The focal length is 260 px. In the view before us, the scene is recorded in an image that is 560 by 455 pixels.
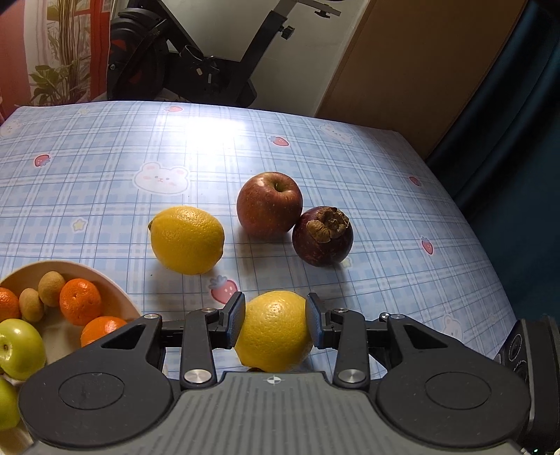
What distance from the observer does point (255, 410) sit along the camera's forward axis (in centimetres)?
5.0

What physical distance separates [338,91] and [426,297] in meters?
0.485

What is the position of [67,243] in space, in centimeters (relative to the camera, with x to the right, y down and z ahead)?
(-20.1, 0.5, 19.6)

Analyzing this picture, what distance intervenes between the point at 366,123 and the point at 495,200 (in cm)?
35.9

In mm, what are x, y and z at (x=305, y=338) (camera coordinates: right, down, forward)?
(18, 57, 140)

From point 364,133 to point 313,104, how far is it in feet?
2.497

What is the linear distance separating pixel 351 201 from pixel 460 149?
0.437m

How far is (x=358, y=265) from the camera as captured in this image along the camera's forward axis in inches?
11.10

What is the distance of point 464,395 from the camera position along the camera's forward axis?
4.4 centimetres

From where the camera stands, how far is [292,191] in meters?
0.239

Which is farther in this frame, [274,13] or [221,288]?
[274,13]

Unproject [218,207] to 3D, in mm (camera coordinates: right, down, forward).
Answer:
(-59, -33, 275)

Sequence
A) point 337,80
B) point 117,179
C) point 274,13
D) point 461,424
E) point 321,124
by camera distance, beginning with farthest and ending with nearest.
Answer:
point 274,13
point 337,80
point 321,124
point 117,179
point 461,424

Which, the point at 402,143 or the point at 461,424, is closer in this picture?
the point at 461,424

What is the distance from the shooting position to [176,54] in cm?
79.0

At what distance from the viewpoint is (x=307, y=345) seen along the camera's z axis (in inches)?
5.60

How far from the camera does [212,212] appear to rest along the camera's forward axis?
10.56 inches

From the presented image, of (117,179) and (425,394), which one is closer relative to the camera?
(425,394)

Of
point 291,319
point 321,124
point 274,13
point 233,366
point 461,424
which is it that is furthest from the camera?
point 274,13

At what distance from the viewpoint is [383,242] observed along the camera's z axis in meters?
0.314

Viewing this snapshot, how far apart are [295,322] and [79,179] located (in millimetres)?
283

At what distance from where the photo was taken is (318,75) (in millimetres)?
1007

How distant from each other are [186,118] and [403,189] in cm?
37.1
